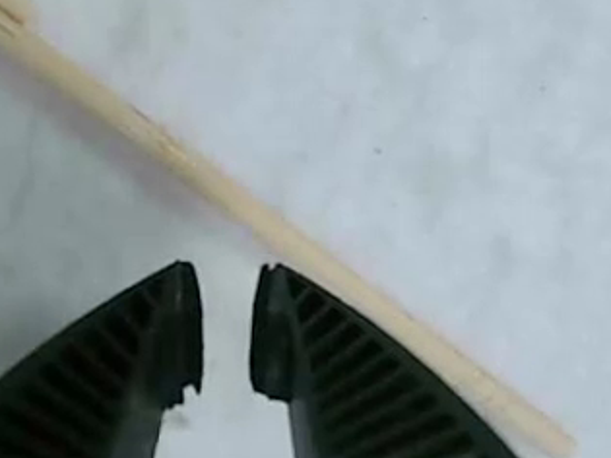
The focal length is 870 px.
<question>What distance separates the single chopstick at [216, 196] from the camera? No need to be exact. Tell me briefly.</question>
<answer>It's roughly 0.17 meters from the lens.</answer>
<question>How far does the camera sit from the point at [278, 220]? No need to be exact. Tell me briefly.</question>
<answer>0.17 meters from the camera.</answer>
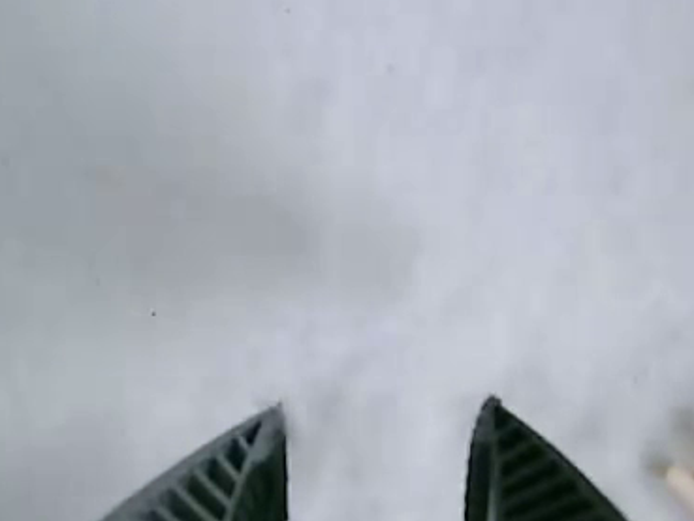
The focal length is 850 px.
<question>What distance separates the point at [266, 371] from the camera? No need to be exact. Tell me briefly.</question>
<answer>It's roughly 0.18 meters from the lens.</answer>
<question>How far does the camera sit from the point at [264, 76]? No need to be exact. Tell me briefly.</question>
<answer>0.17 meters from the camera.</answer>
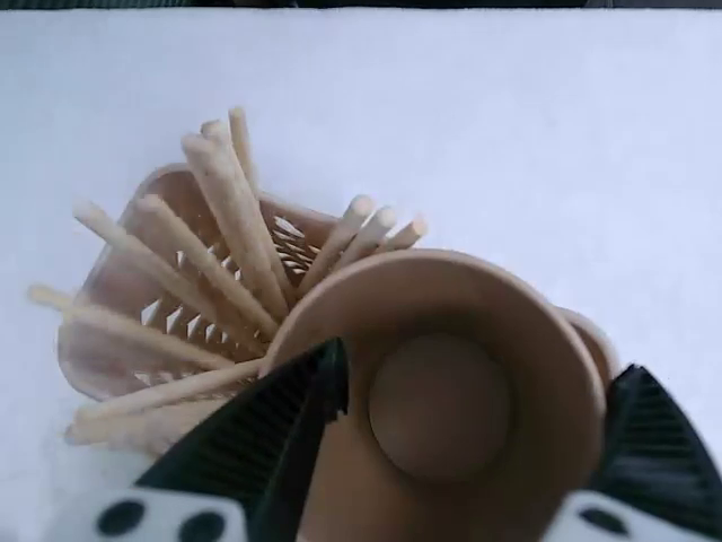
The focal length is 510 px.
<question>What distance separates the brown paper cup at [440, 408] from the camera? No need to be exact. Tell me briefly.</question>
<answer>It's roughly 0.20 meters from the lens.</answer>
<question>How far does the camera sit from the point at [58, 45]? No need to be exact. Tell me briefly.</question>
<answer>0.37 meters from the camera.</answer>
